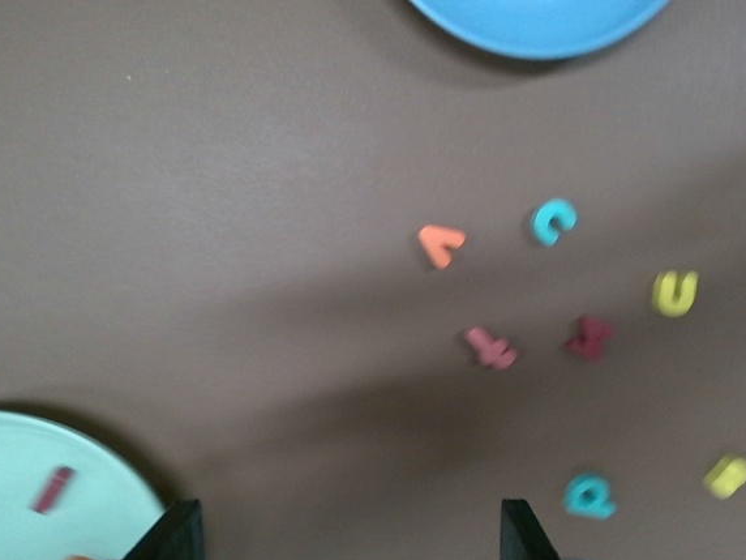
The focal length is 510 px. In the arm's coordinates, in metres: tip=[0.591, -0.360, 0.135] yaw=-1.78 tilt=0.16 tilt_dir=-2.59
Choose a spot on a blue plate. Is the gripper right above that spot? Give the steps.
Blue plate: pixel (524, 29)
Where the gripper would land: (340, 375)
Offset right in the image ≈ 0.106 m
Offset up in the image ≈ 0.191 m
Image right, in the arm's axes = (cos(yaw), sin(yaw)) = (cos(-1.78), sin(-1.78)) = (-0.208, -0.978)
Image up, in the arm's axes = (-sin(yaw), cos(yaw)) = (0.978, -0.208)
Move = offset right * image right + offset up * image up = 0.106 * (-0.208, -0.978) + 0.191 * (0.978, -0.208) = (0.165, -0.143) m
Goal = tip + move = (0.591, -0.360) + (0.165, -0.143) = (0.756, -0.503) m
Distance to move = sqrt(0.165^2 + (-0.143)^2) = 0.218 m
Lined up (within 0.02 m)? 0.218 >= 0.02, so no
